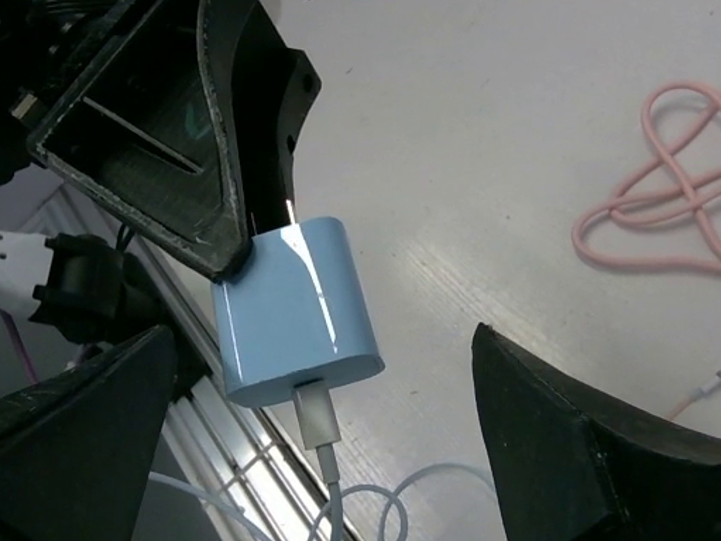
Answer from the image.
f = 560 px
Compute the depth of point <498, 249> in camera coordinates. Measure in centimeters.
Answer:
about 50.3 centimeters
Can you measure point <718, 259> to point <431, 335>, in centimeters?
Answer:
about 23.3 centimeters
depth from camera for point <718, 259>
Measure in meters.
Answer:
about 0.437 meters
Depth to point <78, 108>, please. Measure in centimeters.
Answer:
about 17.6 centimeters
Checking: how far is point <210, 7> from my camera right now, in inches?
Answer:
about 7.1 inches
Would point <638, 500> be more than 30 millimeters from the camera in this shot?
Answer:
yes
